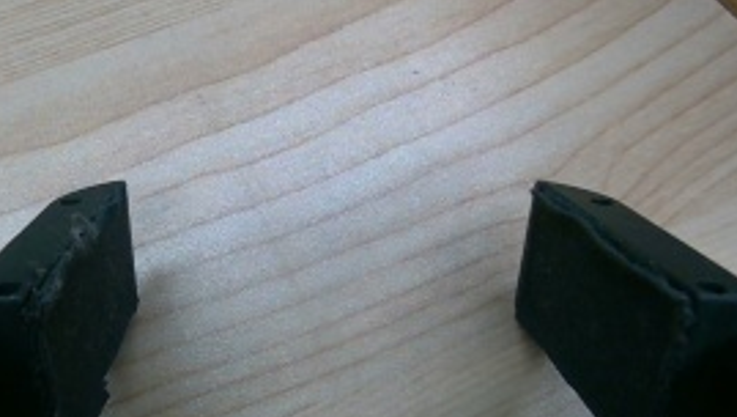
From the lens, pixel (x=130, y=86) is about 11.8 centimetres away.
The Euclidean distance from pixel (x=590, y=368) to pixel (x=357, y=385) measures 3.5 centimetres.
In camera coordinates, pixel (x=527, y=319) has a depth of 10.3 centimetres.
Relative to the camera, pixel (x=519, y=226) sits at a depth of 11.5 centimetres.
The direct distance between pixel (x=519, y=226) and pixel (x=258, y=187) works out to 4.9 centimetres.
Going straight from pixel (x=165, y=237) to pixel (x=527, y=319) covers 6.4 centimetres.
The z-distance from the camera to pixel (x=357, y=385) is 9.6 centimetres.
